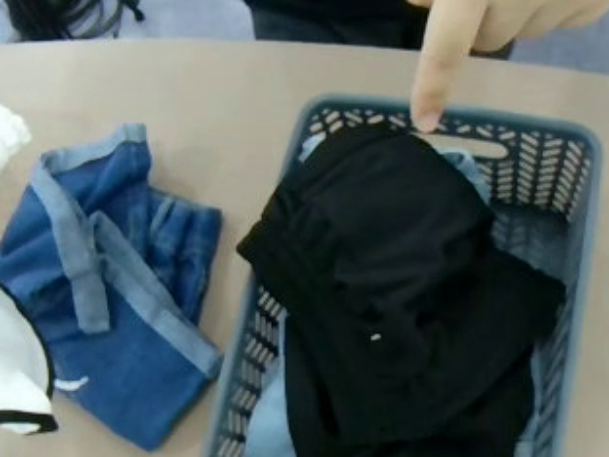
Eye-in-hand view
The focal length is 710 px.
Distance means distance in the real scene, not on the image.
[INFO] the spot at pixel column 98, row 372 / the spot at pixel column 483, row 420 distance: 12.9 in.
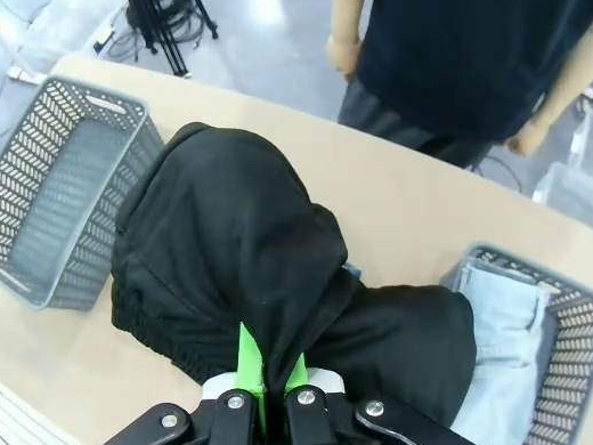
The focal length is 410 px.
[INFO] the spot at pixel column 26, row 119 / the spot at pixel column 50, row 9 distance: 74.1 in.
